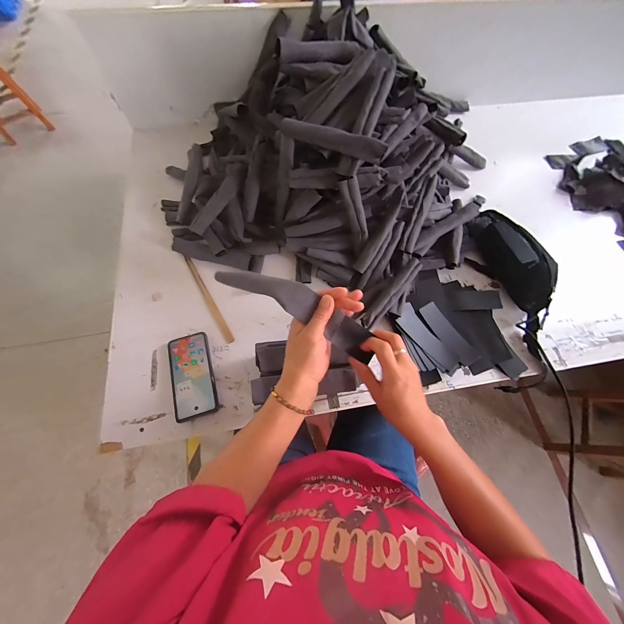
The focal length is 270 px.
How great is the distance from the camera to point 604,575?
1.13m

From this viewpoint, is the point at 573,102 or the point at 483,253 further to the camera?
the point at 573,102

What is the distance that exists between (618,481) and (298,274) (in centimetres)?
172.7

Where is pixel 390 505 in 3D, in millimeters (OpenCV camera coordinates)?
(95, 234, 322)

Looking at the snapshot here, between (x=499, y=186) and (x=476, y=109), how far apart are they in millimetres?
292

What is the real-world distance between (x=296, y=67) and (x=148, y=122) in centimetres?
52.0

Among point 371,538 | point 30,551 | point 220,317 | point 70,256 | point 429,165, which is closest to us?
point 371,538

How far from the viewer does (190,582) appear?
20.5 centimetres

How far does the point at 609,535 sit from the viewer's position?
3.781 ft

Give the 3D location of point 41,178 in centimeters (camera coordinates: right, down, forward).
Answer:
(-190.7, -94.2, 187.3)

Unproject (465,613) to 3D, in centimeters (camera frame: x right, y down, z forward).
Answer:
(11.7, 23.0, 20.3)

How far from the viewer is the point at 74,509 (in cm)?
117.3

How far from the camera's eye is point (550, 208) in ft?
2.63

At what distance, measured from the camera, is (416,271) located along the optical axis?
58.0 cm

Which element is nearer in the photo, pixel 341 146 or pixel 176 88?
pixel 341 146

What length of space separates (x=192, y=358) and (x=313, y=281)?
1.014ft

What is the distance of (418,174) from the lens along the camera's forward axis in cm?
64.4

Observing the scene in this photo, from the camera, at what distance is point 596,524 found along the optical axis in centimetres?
117.2

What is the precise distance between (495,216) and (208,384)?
76.3 cm

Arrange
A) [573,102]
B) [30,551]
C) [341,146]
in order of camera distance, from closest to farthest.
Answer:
1. [341,146]
2. [573,102]
3. [30,551]

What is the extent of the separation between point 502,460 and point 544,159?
1.18 m

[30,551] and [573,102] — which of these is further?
[30,551]

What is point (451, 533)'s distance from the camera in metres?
0.29
